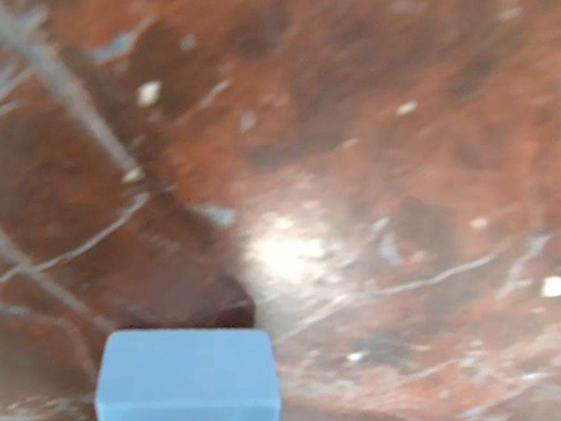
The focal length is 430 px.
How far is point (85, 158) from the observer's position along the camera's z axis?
57mm

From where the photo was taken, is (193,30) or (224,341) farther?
(224,341)

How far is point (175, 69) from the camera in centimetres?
5.5

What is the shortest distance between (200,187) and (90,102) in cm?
2.0

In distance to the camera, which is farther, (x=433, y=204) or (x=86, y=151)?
(x=433, y=204)

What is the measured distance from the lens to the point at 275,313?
3.21 inches

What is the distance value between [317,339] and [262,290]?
0.02m

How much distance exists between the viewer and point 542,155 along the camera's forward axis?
79mm

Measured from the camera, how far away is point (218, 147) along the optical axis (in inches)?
2.44

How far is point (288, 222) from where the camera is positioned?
0.237ft

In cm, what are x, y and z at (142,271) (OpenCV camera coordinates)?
(-2.3, 0.9, 6.8)

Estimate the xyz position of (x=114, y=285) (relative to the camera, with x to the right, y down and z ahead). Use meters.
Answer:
(-0.028, 0.012, 0.068)

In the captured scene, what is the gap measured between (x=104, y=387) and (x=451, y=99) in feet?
0.22

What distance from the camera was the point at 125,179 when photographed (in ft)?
0.20

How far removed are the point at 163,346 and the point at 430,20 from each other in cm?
6.0

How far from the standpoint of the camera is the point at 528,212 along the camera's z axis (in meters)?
0.09

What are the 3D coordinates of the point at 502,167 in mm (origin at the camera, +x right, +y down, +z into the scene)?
(34, -6, 78)

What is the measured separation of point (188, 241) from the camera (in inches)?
2.69

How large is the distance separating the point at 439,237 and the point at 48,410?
0.08 m
